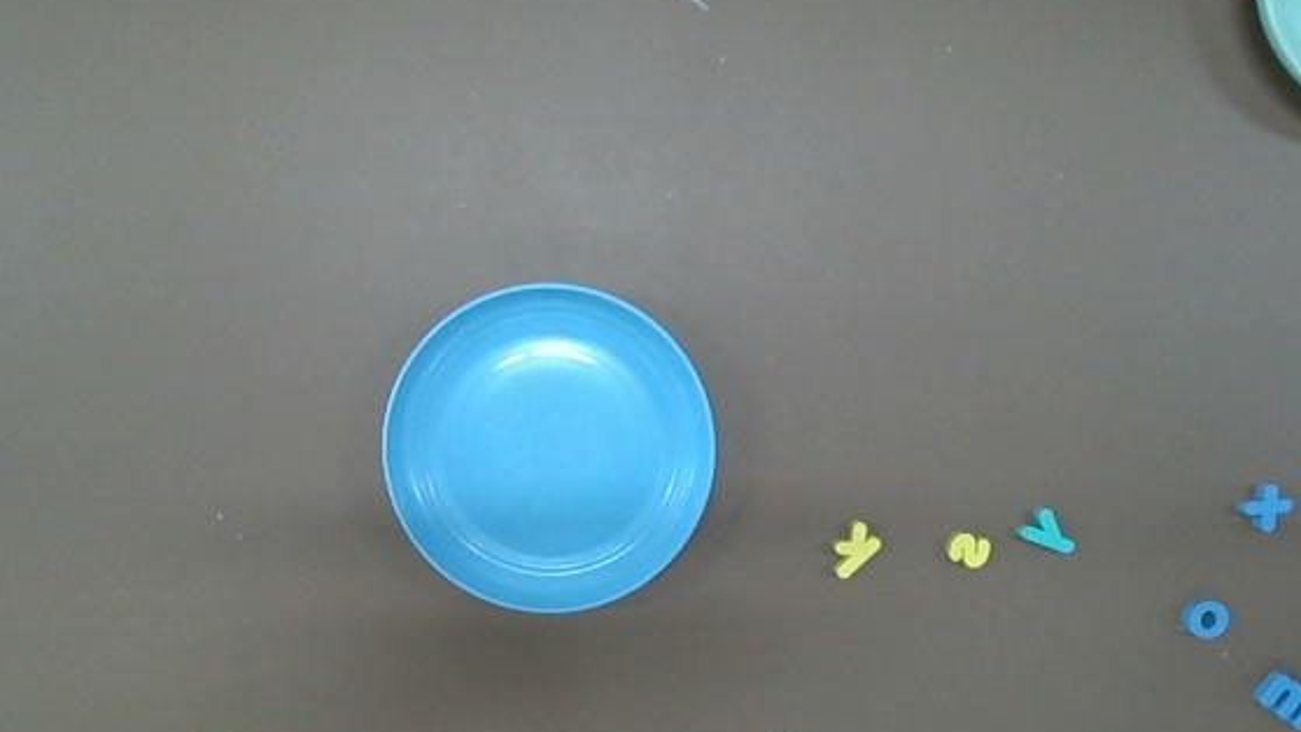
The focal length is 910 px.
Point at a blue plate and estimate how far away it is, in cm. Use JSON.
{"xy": [546, 425], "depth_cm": 55.4}
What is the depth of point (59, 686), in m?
0.580
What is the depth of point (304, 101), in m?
0.540
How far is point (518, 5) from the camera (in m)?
0.534
